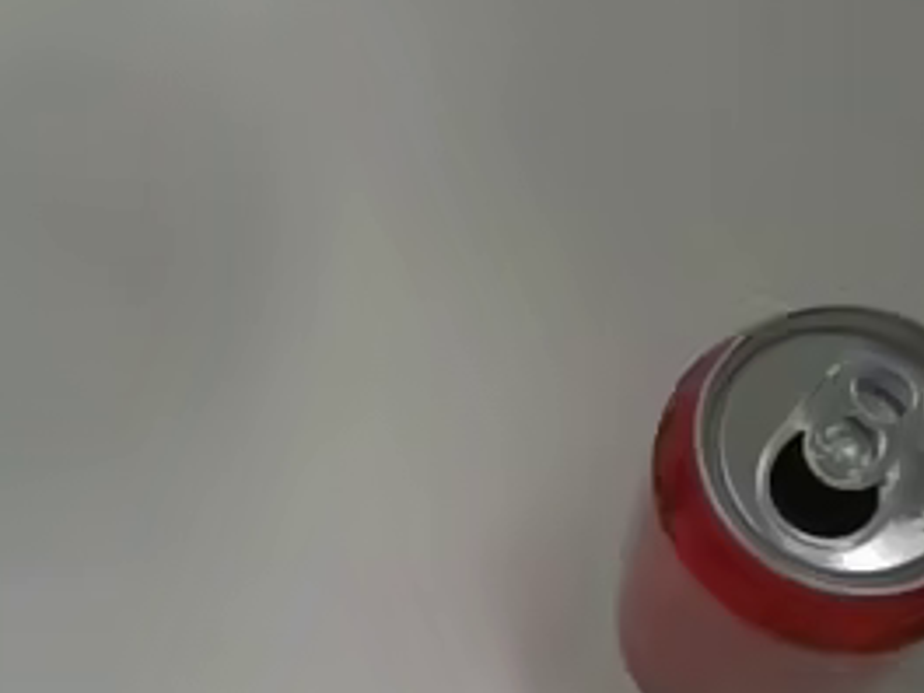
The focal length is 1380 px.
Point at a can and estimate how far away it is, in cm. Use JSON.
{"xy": [796, 512], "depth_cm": 23.8}
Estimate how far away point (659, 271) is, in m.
0.399
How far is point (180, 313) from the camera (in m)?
0.393
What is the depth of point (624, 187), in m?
0.412
